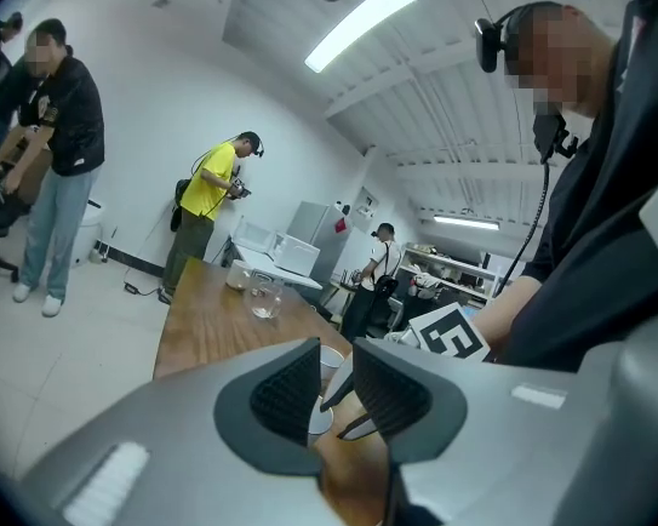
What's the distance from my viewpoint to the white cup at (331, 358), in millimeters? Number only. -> 398
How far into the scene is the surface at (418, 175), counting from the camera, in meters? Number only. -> 2.465
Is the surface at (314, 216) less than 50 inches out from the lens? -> No
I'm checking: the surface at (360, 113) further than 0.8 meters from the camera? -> Yes
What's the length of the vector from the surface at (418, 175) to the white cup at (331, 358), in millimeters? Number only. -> 2950
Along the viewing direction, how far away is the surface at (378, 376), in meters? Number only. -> 0.085
